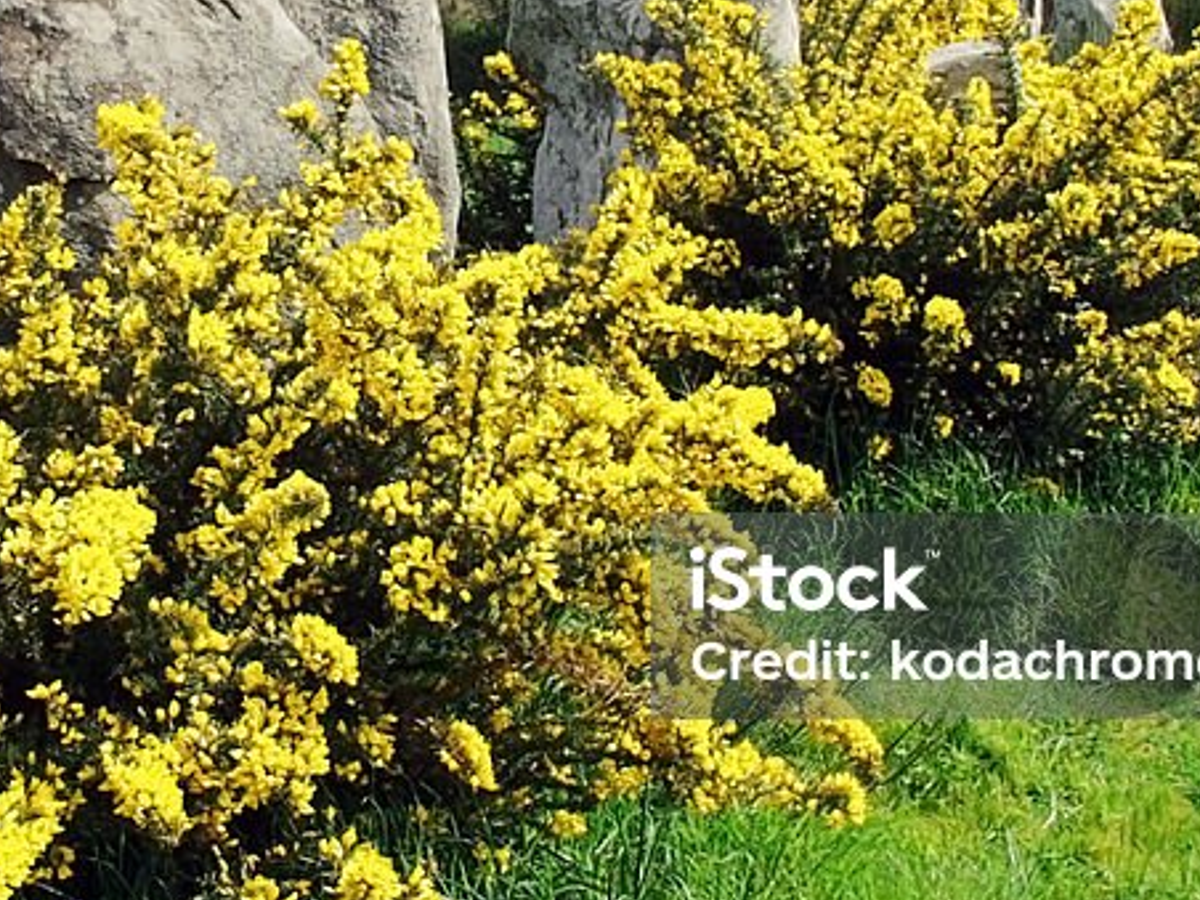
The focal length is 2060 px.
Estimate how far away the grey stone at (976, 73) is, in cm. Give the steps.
Opposite edges: (928, 80), (1016, 80)
Actual span ≈ 30.8 cm
Span in the image = 1016 − 928 = 88 px
Distance from the camera = focal length × actual span / span in the image = 2060 × 30.8 / 88 = 721.0 cm
